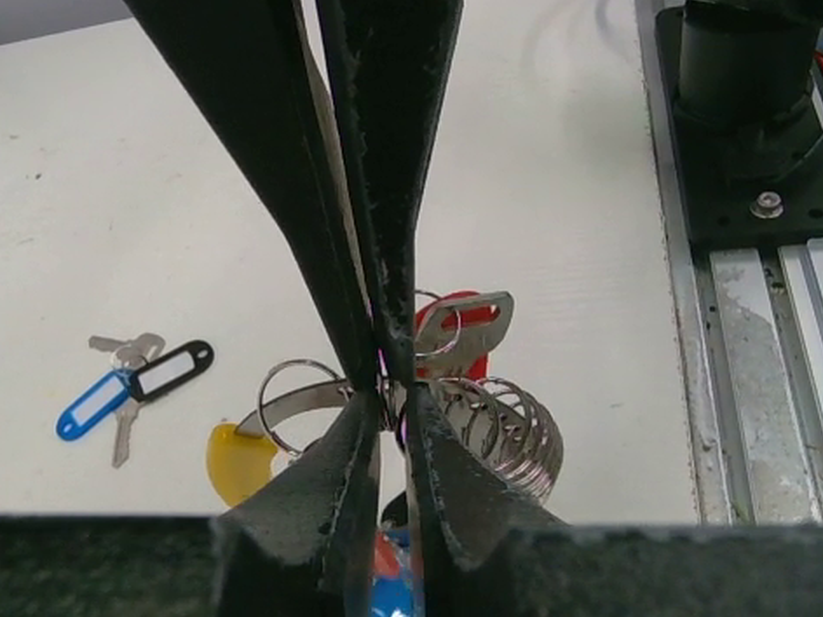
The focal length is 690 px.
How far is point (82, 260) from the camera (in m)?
0.445
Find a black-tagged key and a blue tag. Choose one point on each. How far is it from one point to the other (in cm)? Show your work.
Black-tagged key: pixel (192, 358), depth ≈ 36.5 cm
Blue tag: pixel (107, 393), depth ≈ 36.6 cm
Gap across the image ≈ 5.0 cm
Depth gap = 36.6 - 36.5 = 0.1 cm
Distance = sqrt(gap across the image^2 + depth gap^2) = sqrt(5.0^2 + 0.1^2) = 5.0 cm
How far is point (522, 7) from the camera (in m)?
0.490
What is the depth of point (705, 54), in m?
0.327
